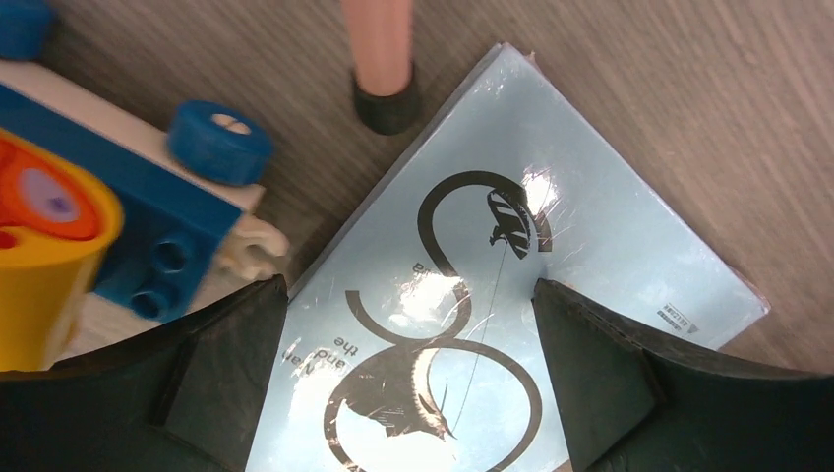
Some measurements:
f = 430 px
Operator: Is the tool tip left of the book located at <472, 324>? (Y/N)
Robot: Y
